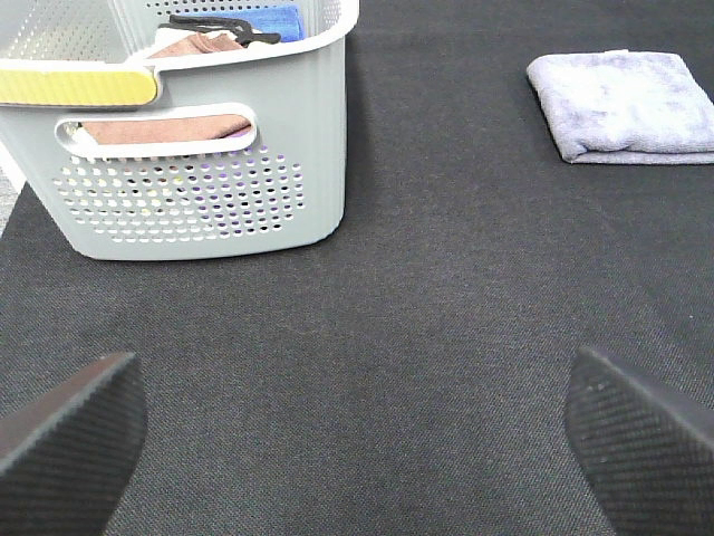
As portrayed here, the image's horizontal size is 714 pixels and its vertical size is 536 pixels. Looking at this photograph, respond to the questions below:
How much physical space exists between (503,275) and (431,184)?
0.111m

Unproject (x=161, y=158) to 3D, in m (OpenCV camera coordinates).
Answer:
(-0.122, -0.054, 0.348)

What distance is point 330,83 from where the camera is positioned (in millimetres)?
332

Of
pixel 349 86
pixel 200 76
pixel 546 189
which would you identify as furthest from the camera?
pixel 349 86

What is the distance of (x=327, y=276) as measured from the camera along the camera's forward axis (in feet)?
1.409

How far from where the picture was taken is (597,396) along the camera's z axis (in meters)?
0.103

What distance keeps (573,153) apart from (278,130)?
0.951 feet

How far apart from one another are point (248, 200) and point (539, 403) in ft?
0.786

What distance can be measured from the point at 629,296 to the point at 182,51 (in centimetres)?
42.7

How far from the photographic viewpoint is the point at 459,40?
645mm

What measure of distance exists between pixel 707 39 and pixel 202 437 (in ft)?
2.193

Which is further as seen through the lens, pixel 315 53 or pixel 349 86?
pixel 349 86

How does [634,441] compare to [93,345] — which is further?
[93,345]

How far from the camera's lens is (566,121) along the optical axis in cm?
51.0

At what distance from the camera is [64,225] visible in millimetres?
402

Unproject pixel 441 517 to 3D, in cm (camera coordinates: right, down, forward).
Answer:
(5.0, 15.7, 31.9)

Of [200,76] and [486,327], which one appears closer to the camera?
[200,76]

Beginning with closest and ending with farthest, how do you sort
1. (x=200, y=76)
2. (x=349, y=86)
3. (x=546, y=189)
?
(x=200, y=76) → (x=546, y=189) → (x=349, y=86)

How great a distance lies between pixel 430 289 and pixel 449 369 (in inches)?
2.58

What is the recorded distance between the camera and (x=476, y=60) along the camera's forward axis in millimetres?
617

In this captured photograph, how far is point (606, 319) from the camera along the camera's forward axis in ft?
1.317

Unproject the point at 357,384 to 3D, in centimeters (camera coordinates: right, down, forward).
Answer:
(0.2, 9.5, 37.2)

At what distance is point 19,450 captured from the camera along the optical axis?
7.5cm
